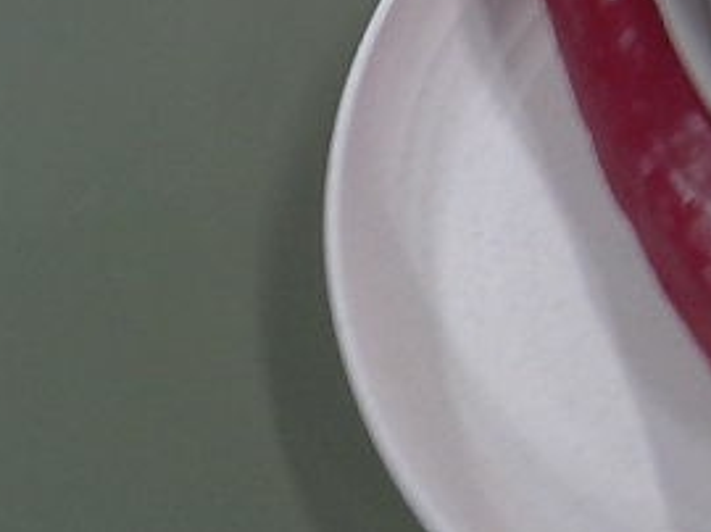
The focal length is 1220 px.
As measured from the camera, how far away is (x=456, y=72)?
284 mm

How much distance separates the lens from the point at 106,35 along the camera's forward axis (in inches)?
11.42

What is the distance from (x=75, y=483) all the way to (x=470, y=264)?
108 mm

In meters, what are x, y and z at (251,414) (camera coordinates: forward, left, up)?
(0.293, 0.025, -0.035)

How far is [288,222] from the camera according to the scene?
29.3 centimetres

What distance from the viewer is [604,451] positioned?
0.944 feet

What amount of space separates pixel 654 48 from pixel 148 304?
0.13 metres

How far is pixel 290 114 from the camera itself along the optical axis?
29.2 cm

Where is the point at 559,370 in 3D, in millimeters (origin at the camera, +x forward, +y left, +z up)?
(288, -46, -24)

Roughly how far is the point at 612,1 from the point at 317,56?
0.07 metres

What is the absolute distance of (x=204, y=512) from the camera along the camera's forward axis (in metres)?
0.29

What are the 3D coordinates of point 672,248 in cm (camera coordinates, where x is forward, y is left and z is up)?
(27.7, -7.0, 0.4)

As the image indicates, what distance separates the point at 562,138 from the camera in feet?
0.94

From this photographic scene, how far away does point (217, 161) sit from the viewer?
11.47 inches

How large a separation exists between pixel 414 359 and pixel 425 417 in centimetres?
1.3

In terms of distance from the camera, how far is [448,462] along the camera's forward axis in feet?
0.92

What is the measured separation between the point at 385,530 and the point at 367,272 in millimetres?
63

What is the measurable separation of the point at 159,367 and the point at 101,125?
0.197 ft
